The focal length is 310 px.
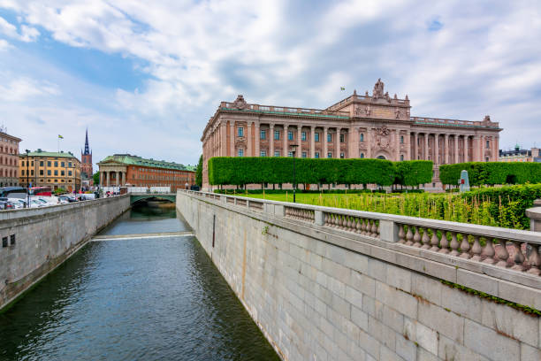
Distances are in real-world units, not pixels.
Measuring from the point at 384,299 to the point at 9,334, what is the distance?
54.6ft

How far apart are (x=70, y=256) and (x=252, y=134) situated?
45118 mm

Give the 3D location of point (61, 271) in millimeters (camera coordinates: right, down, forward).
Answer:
(-15957, 6916, 23312)

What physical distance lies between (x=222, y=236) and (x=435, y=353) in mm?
18375

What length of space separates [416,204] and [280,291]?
6.22 metres

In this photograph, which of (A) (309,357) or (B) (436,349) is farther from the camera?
(A) (309,357)

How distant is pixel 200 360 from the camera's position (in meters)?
12.1

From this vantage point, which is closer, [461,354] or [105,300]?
[461,354]

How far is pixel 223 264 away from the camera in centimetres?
2181

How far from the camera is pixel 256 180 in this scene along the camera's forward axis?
47.0 metres

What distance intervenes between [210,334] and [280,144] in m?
59.5

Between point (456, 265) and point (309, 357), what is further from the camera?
point (309, 357)

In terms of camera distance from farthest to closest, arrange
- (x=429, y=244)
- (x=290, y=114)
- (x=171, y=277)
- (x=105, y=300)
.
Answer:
(x=290, y=114) > (x=171, y=277) > (x=105, y=300) > (x=429, y=244)

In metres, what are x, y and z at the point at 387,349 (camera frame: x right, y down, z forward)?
(2.38, 3.42, 6.20)

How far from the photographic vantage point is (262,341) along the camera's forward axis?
13.0m

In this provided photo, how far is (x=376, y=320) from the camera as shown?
21.5ft

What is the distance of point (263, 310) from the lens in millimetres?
13422

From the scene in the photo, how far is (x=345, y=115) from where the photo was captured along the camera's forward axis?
2936 inches

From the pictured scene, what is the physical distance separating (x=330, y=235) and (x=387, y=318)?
101 inches

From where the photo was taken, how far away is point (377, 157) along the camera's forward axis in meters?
75.4

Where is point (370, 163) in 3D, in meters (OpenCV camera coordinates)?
(16.57, -2.85, 50.44)

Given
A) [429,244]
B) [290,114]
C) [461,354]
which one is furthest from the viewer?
[290,114]

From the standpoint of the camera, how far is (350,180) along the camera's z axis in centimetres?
4953
